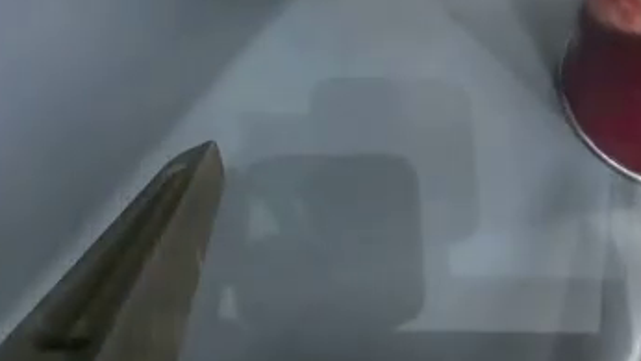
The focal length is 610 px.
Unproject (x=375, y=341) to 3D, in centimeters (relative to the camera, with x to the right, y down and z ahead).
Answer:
(1.4, 4.1, 15.3)

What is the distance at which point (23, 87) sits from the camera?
20.8cm

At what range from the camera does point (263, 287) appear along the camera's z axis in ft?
0.540

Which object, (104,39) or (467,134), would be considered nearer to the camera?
(467,134)

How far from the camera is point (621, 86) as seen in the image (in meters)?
0.130

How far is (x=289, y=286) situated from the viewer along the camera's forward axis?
16.3cm

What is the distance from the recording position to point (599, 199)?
15.4cm

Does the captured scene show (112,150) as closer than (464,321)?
No

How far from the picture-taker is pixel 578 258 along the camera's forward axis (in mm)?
150

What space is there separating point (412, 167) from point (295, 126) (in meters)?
0.037

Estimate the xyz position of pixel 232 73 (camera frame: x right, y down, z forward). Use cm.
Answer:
(-2.6, -3.3, 19.2)

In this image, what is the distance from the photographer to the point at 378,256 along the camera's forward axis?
161 millimetres

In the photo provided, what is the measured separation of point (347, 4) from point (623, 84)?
0.306 feet

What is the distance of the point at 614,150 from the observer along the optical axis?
5.89 inches

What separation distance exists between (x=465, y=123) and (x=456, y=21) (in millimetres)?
35

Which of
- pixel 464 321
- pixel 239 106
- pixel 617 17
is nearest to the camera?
pixel 617 17

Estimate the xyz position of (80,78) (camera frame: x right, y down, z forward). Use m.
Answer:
(-0.075, -0.032, 0.205)

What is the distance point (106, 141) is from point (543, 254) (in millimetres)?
133

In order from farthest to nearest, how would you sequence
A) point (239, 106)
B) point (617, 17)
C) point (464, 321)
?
1. point (239, 106)
2. point (464, 321)
3. point (617, 17)

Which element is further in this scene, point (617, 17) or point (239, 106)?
point (239, 106)

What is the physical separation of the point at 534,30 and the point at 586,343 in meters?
0.093

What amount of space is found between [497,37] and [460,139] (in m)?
0.036

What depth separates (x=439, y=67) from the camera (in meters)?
0.178
